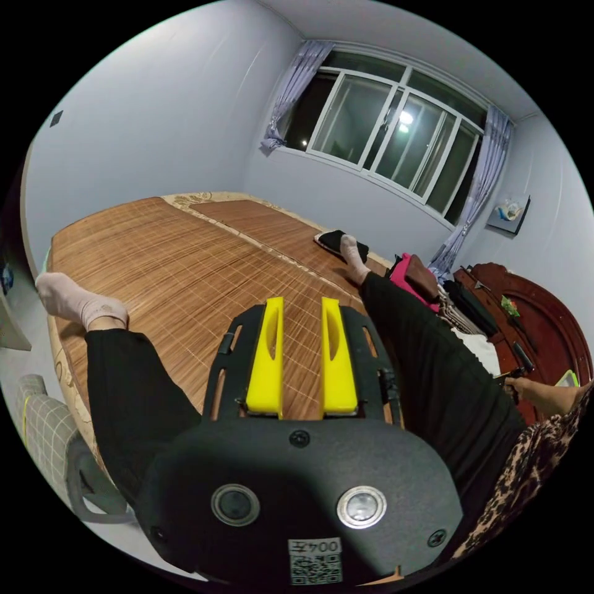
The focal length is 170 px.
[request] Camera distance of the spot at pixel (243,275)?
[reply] About 0.546m.
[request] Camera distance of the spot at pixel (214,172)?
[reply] About 1.601m.
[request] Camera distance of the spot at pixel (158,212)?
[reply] About 0.682m.
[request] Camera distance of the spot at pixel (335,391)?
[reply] About 0.065m.
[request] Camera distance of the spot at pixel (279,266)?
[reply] About 0.661m.
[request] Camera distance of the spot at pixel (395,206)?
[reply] About 1.654m.
